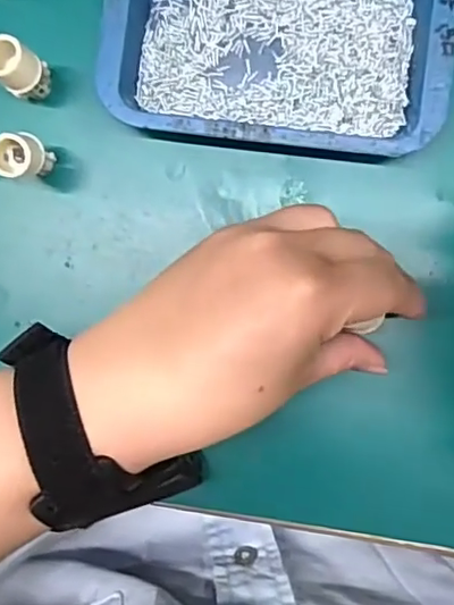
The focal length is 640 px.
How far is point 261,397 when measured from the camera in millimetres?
237

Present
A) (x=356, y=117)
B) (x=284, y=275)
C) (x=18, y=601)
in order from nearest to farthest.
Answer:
(x=284, y=275) → (x=356, y=117) → (x=18, y=601)

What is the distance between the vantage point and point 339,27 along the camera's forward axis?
291 mm

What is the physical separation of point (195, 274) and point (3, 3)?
0.609 feet

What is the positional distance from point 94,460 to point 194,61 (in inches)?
7.42

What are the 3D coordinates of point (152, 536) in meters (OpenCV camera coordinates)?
(-0.041, 0.127, 0.354)

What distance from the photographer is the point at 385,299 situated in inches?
9.54

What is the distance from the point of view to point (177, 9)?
29.9 centimetres

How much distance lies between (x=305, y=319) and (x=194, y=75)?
144 mm

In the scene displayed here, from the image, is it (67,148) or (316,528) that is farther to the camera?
(316,528)

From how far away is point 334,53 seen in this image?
0.956 ft

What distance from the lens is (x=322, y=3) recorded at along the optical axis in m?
0.29

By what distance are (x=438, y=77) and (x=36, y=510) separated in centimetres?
24.1

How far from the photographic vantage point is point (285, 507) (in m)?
0.38

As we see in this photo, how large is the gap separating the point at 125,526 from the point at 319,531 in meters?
0.11

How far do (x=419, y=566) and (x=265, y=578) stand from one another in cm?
8.9

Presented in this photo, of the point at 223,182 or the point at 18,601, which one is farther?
the point at 18,601

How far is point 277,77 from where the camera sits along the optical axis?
297 millimetres

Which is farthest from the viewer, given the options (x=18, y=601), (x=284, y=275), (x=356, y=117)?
(x=18, y=601)

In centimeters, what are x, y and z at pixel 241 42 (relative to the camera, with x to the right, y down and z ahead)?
(0.7, -12.5, 29.9)

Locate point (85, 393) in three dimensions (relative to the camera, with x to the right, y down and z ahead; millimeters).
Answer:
(-52, 33, 237)

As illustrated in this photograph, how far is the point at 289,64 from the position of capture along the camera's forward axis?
0.973 ft

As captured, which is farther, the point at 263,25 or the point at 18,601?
the point at 18,601
